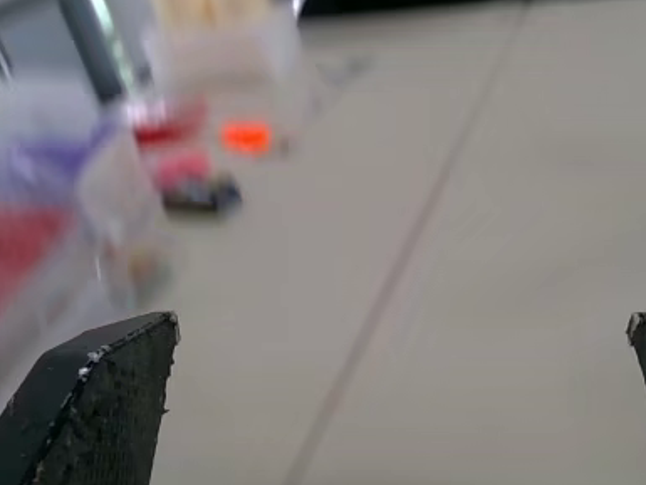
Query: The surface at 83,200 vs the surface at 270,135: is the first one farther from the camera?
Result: no
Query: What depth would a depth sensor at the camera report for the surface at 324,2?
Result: ~882 mm
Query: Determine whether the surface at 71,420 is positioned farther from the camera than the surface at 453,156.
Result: no
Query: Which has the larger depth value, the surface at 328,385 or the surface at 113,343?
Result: the surface at 328,385
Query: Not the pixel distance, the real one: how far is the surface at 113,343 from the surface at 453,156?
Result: ~376 mm
